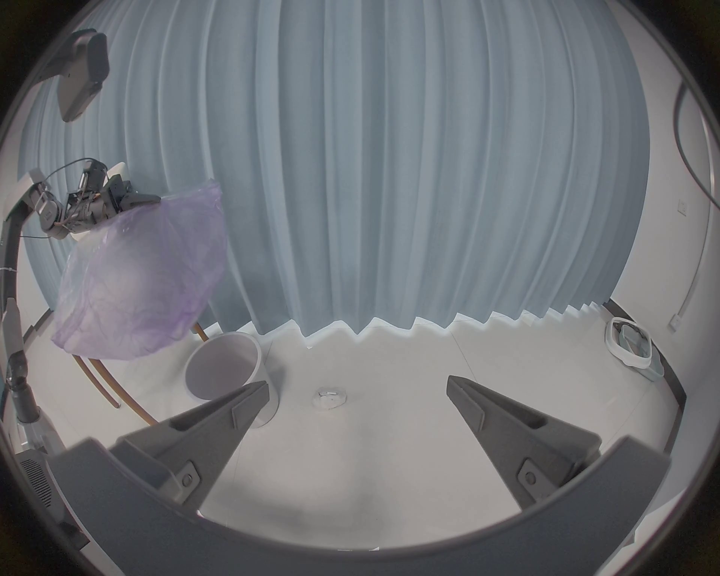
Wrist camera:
Which is closest to the camera between the spot at pixel x=215, y=151 and the spot at pixel x=518, y=321?
A: the spot at pixel x=518, y=321
B: the spot at pixel x=215, y=151
Answer: B
What distance is the spot at pixel x=366, y=414 from the camera at?
A: 0.248 metres
B: 0.520 metres
Answer: B
Tell me if the spot at pixel x=319, y=372 is farther away than the spot at pixel x=308, y=417.
A: Yes
B: No
Answer: A
Compute the depth of the spot at pixel x=425, y=363 in camera coordinates.
A: 0.656 metres
B: 0.427 metres
C: 0.182 metres
D: 0.279 metres
Answer: A
Between the spot at pixel x=518, y=321 and the spot at pixel x=319, y=372, what's the distance?
A: 0.935 metres
B: 1.714 metres
Answer: A
Is the spot at pixel x=485, y=268 at less than 0.81 metres from the camera?
A: No
B: Yes
Answer: B
